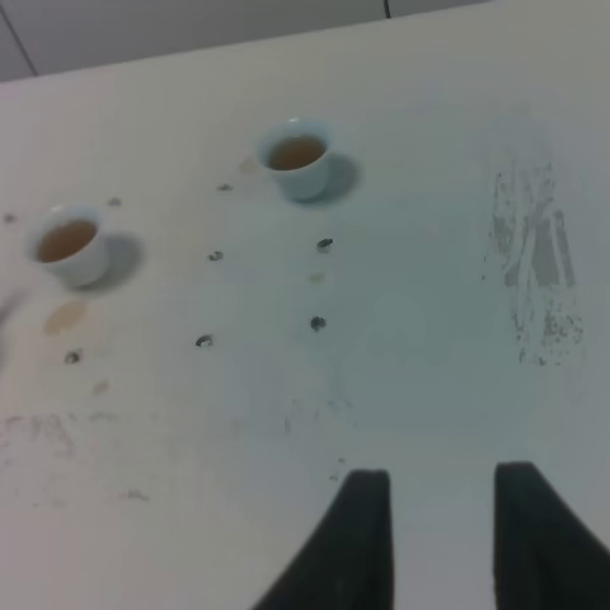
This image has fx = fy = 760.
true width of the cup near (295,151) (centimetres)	5.0
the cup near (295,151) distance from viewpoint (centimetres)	53.8
